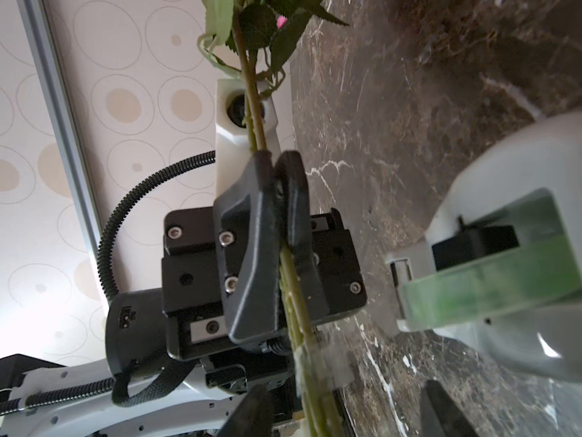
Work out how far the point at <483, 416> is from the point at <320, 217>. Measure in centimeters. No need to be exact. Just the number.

14

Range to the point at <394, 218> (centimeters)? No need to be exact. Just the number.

23

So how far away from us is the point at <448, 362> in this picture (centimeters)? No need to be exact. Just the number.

17

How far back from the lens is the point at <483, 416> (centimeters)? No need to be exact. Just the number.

14

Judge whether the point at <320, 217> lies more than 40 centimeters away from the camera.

No

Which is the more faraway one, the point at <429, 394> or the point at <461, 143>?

point at <461, 143>

